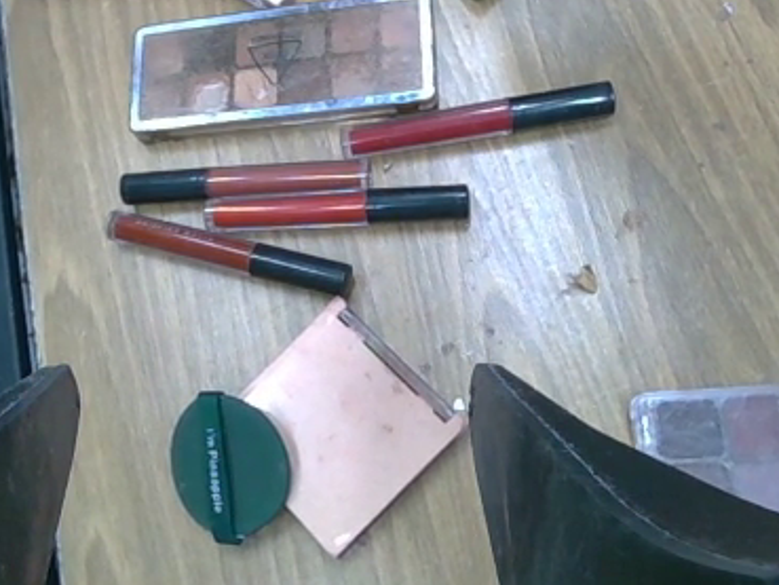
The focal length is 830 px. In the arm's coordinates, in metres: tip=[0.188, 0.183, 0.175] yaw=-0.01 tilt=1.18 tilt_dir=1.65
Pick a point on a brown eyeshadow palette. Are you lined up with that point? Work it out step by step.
Brown eyeshadow palette: pixel (343, 60)
Where the gripper would land if lowered straight down: (376, 457)
Error right in the picture ≈ -0.008 m
Error up in the picture ≈ 0.158 m
Picture right, in the arm's axes = (cos(yaw), sin(yaw)) = (cos(-0.01), sin(-0.01)) = (1.000, -0.010)
Picture up, in the arm's axes = (-sin(yaw), cos(yaw)) = (0.010, 1.000)
Move = error right × picture right + error up × picture up = -0.008 × (1.000, -0.010) + 0.158 × (0.010, 1.000) = (-0.006, 0.158) m
Goal = tip + move = (0.188, 0.183) + (-0.006, 0.158) = (0.182, 0.341) m
Distance to move = √((-0.006)² + 0.158²) = 0.158 m
Lined up (within 0.02 m)? 0.158 ≥ 0.02, so no
